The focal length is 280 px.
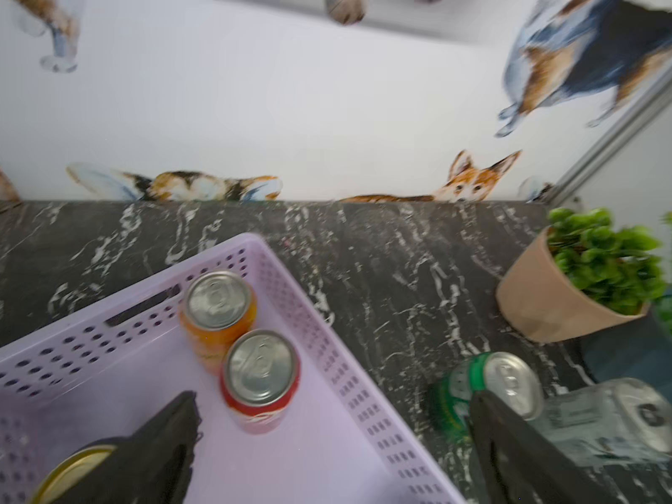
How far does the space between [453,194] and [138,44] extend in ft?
1.812

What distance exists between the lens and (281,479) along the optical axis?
10.81 inches

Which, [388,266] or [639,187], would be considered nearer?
[388,266]

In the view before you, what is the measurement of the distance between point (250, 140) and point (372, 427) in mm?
378

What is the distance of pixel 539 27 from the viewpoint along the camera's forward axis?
0.367 m

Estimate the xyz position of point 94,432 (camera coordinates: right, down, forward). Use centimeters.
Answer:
(-22.4, 15.7, 26.6)

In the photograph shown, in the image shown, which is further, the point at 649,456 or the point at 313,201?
the point at 313,201

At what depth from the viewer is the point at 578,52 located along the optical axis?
0.405 meters

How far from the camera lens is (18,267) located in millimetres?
338

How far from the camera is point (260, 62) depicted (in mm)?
337

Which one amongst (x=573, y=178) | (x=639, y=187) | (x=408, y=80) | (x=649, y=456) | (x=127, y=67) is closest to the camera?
(x=649, y=456)

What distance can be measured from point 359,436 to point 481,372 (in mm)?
143

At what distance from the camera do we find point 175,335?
0.326 metres

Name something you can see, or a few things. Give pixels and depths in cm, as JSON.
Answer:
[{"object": "orange can", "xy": [219, 314], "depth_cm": 23.8}, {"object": "gold-lidded can", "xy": [74, 468], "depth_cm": 17.0}, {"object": "red can", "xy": [260, 379], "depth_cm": 21.7}]

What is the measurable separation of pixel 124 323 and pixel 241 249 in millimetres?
128

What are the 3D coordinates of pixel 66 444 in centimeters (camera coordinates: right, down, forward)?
(-24.2, 16.2, 25.9)

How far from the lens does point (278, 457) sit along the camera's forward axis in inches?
11.15

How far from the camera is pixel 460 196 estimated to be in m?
0.600
